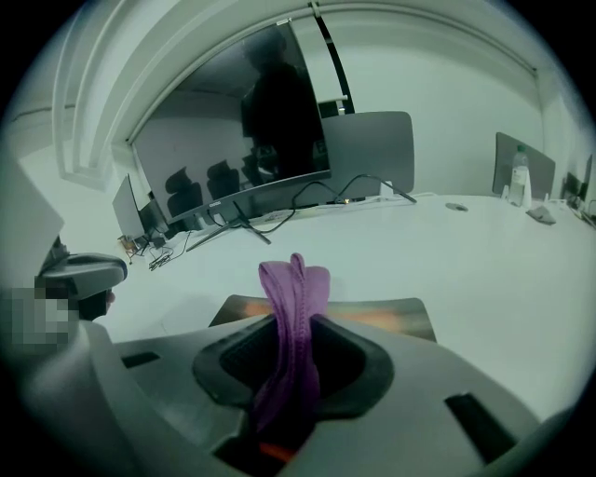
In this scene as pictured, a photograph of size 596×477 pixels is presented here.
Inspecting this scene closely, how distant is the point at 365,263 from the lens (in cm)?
18.4

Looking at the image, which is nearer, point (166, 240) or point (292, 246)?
point (292, 246)

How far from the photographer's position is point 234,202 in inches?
16.20

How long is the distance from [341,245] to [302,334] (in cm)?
17.0

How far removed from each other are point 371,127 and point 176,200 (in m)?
0.62

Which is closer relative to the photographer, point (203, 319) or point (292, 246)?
point (203, 319)

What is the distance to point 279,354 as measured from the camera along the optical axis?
8.8cm

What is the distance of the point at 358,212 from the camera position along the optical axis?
0.34m

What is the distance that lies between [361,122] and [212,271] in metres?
0.50

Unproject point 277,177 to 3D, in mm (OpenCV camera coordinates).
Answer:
(-42, -136, 278)

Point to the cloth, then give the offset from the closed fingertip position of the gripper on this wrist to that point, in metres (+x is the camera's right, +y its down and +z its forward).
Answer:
(294, 321), offset (0.005, 0.005, -0.012)

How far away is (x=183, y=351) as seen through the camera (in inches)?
1.57

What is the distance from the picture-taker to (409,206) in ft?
1.02

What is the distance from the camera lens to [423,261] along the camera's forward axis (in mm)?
153

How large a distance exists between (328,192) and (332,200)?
31 millimetres

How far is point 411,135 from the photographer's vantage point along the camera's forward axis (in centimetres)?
26.5

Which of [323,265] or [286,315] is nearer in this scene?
[286,315]

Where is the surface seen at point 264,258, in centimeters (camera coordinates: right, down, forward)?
(-6.3, 3.0, 25.6)
